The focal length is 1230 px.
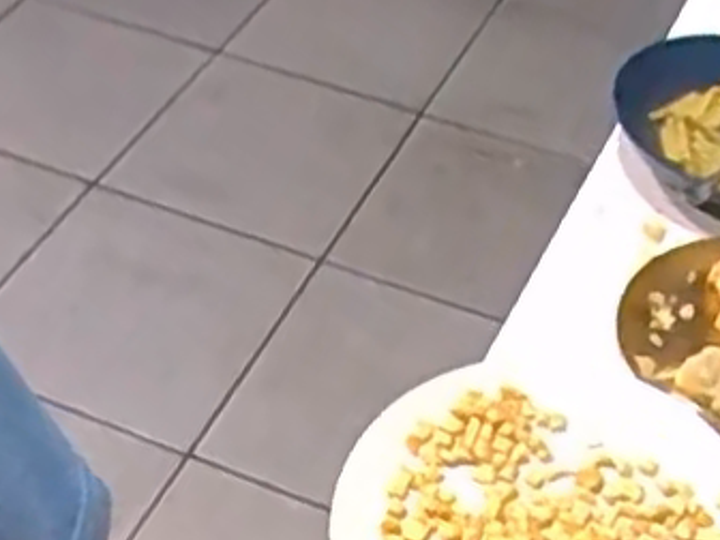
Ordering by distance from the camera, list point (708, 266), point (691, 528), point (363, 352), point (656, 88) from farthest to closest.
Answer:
1. point (363, 352)
2. point (656, 88)
3. point (708, 266)
4. point (691, 528)

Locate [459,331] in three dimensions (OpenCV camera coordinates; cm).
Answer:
(14.8, 9.0, 180.8)

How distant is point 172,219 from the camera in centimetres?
199.4

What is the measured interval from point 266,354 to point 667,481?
123.7cm

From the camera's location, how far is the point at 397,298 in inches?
72.56

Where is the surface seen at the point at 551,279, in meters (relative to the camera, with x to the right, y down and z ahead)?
(0.136, 0.007, 0.865)

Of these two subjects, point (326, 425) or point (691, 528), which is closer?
point (691, 528)

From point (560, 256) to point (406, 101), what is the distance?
53.95 inches

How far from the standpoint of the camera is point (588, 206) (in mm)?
934

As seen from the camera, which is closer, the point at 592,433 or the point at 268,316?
the point at 592,433

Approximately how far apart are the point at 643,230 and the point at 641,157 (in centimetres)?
5.7

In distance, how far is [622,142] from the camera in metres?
0.933

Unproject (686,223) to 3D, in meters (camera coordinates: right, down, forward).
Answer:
(0.245, -0.035, 0.911)

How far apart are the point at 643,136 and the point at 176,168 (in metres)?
1.301

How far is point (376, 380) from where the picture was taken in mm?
1853

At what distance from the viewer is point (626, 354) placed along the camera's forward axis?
824 millimetres

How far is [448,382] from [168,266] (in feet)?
4.184

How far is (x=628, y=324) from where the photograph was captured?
84.3 cm

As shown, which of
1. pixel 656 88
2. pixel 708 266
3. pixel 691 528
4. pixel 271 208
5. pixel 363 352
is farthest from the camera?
pixel 271 208

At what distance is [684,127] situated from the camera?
95.1cm

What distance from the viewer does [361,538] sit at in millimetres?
711

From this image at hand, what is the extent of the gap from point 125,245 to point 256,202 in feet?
0.774

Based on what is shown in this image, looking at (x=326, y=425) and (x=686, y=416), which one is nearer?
(x=686, y=416)
